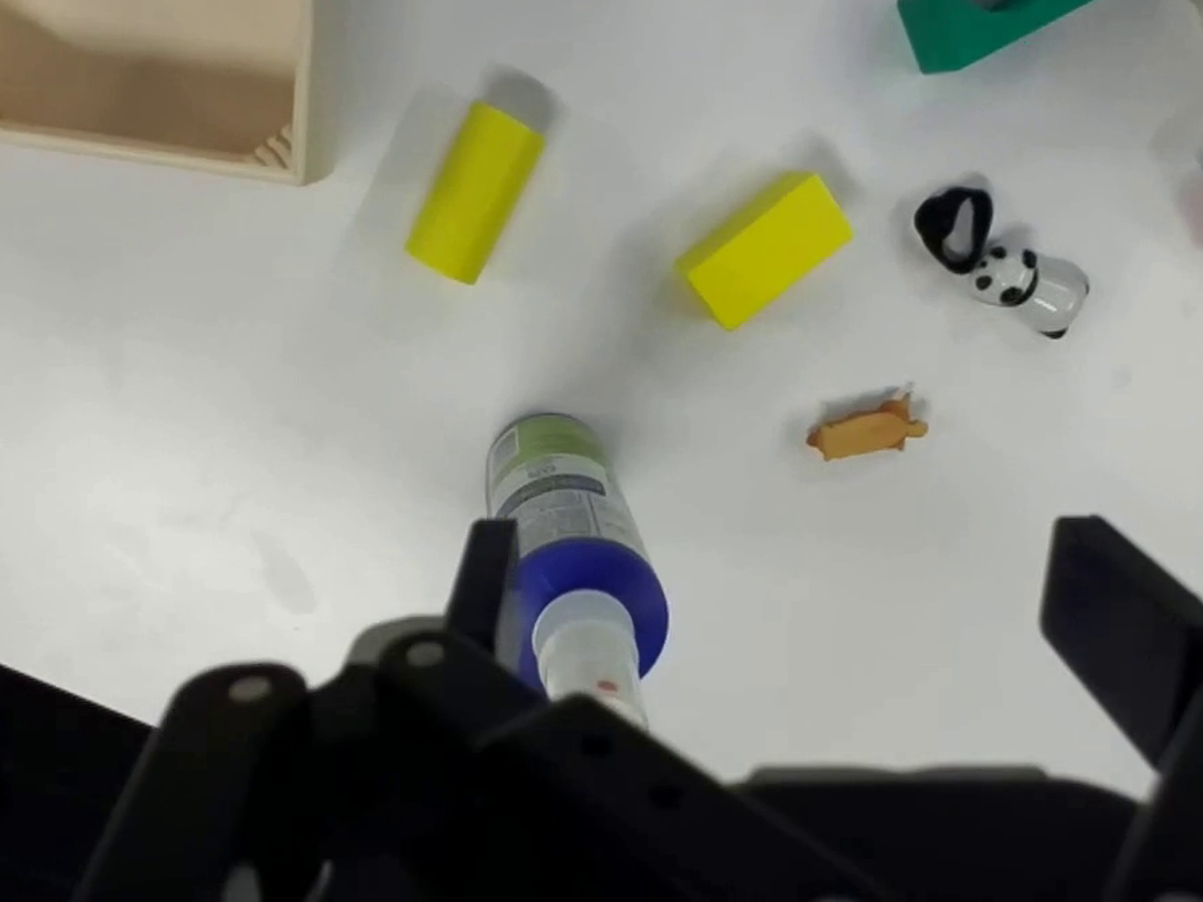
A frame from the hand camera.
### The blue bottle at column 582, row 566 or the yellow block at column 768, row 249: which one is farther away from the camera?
yellow block

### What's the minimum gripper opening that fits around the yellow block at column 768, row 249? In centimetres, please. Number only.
3.4

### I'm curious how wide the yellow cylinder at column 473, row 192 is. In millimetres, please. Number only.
28

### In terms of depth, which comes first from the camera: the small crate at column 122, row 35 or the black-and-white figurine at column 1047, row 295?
small crate

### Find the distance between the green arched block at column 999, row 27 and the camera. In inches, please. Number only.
13.6

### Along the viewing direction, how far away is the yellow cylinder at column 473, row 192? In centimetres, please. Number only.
34.1

